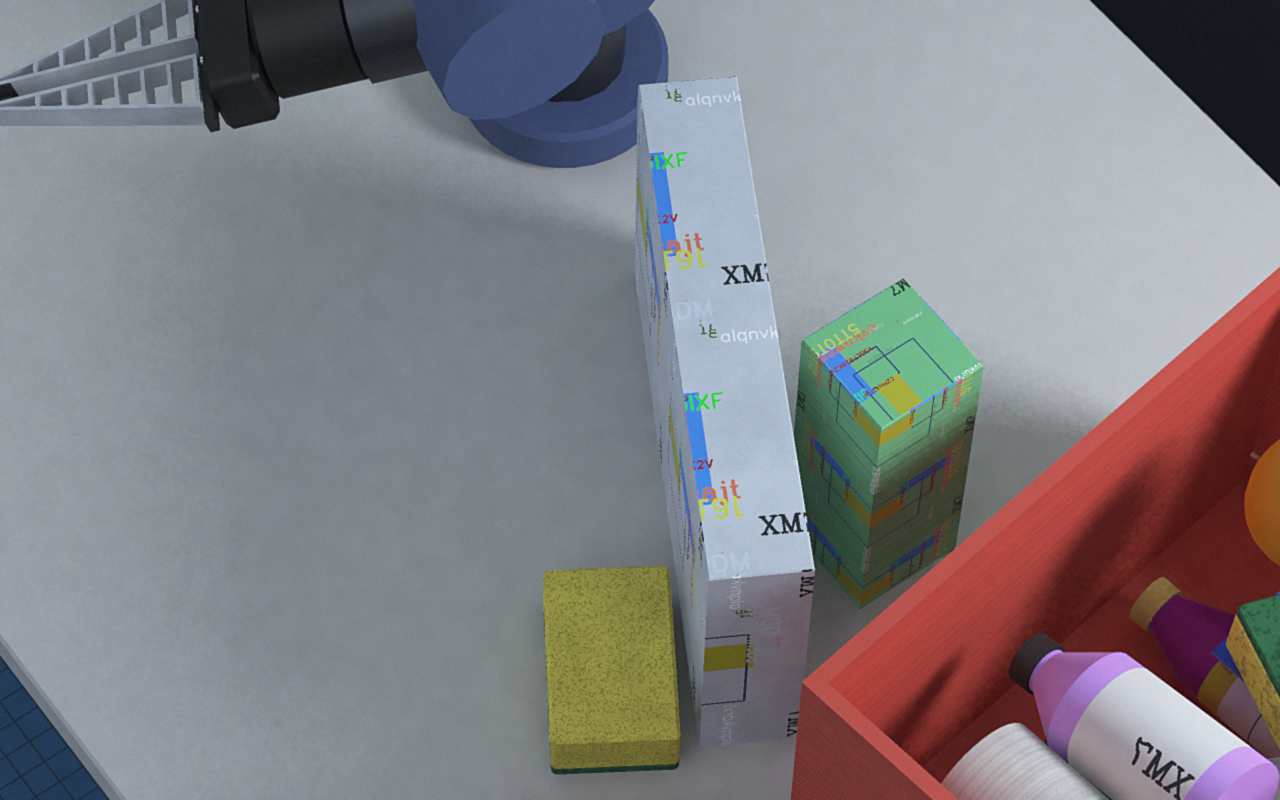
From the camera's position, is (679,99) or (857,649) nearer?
(857,649)

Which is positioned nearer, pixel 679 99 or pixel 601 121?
pixel 679 99

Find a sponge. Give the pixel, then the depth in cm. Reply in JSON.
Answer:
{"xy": [611, 670], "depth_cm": 221.8}

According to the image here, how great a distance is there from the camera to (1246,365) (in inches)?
86.14

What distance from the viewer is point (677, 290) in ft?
7.130

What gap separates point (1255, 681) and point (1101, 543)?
135mm

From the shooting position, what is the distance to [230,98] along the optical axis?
2.180 meters

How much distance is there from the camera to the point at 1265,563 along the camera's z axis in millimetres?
2301

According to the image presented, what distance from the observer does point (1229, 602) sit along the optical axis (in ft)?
7.504

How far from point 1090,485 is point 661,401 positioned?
11.12 inches

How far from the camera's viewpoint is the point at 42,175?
2.439m

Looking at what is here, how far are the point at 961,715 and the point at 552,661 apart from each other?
0.747ft

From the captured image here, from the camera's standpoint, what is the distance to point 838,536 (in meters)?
2.254

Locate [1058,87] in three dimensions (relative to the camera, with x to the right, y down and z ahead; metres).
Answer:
(0.258, -0.193, 2.484)

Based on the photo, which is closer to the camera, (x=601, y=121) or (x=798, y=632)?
(x=798, y=632)

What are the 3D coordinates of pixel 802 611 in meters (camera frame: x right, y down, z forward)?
(0.086, 0.111, 2.118)

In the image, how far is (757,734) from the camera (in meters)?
2.232

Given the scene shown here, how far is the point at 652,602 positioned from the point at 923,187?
13.98 inches
